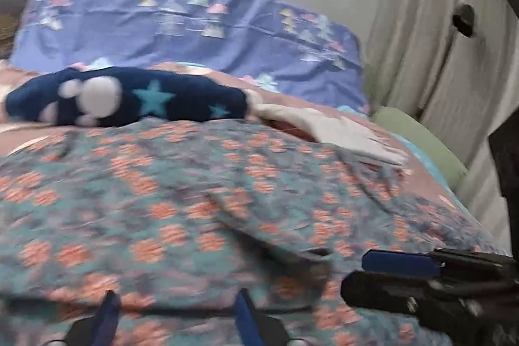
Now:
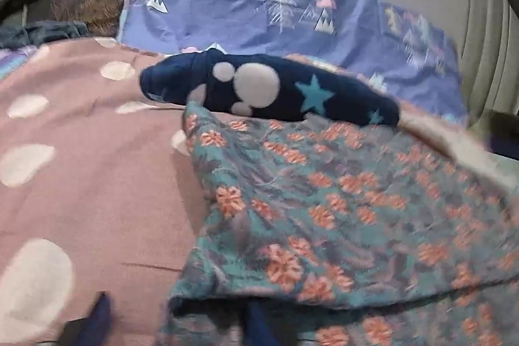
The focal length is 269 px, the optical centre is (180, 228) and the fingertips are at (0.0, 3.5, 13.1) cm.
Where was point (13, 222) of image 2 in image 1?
out of view
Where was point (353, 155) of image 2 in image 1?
[165, 150]
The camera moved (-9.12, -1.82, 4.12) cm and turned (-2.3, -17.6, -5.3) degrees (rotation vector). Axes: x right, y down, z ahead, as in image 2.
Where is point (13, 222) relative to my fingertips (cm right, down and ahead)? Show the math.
In image 1: out of view, so can't triangulate
Depth: about 18.1 cm
Right of the camera: about -13.0 cm
Down from the camera: about -0.4 cm
From the fingertips = (right, down, depth) - fingertips = (-13.0, -0.4, 18.1) - (0.0, 3.5, 13.1) = (-13.0, -3.9, 5.0) cm
Between the fingers? no
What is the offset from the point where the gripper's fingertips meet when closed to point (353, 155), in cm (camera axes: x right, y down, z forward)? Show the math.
In image 1: (165, 150)
Lens distortion: too large to triangulate
Depth: about 21.1 cm
Right of the camera: about 16.5 cm
Down from the camera: about -6.9 cm
From the fingertips = (right, down, depth) - fingertips = (16.5, -6.9, 21.1) - (0.0, 3.5, 13.1) = (16.5, -10.4, 8.0) cm
Between the fingers? no
